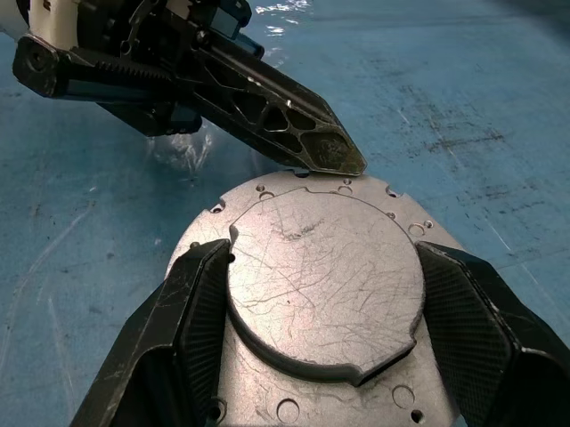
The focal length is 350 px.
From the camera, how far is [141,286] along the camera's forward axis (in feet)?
0.466

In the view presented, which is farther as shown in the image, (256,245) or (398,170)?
(398,170)

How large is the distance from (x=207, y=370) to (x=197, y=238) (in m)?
0.041

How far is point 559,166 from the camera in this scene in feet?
0.685

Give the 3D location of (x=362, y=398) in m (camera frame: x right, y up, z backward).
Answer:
(0.018, -0.041, -0.077)

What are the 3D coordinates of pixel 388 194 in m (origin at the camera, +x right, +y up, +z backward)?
(0.037, 0.007, -0.120)

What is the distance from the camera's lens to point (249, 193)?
0.386 feet

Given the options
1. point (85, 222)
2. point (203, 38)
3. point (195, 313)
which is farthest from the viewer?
point (85, 222)

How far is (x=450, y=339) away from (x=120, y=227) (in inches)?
5.50

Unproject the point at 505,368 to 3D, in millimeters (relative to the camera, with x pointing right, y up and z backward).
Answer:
(40, -28, -62)

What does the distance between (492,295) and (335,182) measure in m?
0.061

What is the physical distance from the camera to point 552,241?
171 millimetres

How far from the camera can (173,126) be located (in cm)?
13.3

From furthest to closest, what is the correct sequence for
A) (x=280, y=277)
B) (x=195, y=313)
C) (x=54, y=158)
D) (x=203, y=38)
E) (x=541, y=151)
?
(x=541, y=151)
(x=54, y=158)
(x=203, y=38)
(x=280, y=277)
(x=195, y=313)

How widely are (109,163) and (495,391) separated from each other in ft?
0.615

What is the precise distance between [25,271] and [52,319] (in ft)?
0.090

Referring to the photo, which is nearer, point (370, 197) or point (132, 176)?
point (370, 197)

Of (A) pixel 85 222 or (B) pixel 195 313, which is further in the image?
(A) pixel 85 222

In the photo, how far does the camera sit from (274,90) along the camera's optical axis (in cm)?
11.4

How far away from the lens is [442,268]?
0.086 m

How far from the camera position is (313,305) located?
0.284ft

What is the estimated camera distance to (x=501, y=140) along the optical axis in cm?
22.1

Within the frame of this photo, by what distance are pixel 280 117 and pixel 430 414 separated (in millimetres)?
94
